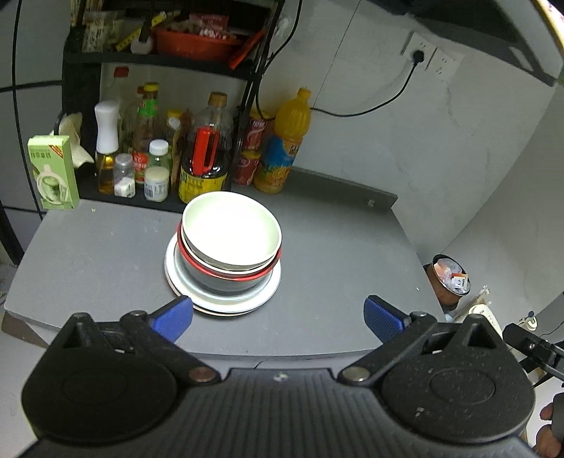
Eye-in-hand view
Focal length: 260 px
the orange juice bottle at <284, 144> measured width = 7 cm
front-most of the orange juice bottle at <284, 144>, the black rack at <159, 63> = the black rack
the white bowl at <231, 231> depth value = 38 cm
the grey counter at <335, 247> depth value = 61 cm
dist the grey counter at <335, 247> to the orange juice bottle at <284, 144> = 27 cm
